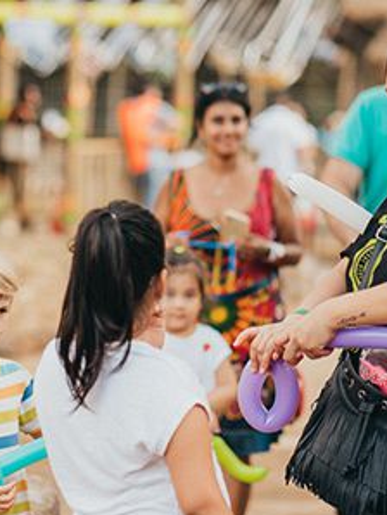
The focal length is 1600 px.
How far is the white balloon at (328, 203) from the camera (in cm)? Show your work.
Edges: (287, 175), (366, 226)
Actual size ≈ 21.4 cm
Apparent size = √((366 - 287)² + (226 - 175)²) = 94 px
Depth = focal length · actual size / apparent size = 1600 · 21.4 / 94 = 364.3 cm
